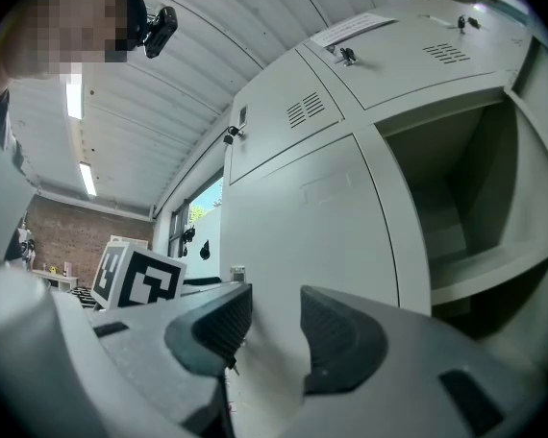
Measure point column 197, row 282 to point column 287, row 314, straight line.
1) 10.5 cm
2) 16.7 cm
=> 2
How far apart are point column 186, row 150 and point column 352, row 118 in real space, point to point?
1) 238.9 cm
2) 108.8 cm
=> 1
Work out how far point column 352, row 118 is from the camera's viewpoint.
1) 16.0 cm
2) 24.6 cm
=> 1
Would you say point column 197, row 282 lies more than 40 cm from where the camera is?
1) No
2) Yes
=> 1
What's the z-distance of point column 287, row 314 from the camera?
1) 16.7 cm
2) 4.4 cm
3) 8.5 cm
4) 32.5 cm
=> 1
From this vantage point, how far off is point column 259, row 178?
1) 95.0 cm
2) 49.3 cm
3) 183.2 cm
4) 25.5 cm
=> 4
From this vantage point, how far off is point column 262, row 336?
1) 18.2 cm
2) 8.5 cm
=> 1
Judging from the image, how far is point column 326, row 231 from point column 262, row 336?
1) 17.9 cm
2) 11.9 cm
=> 1
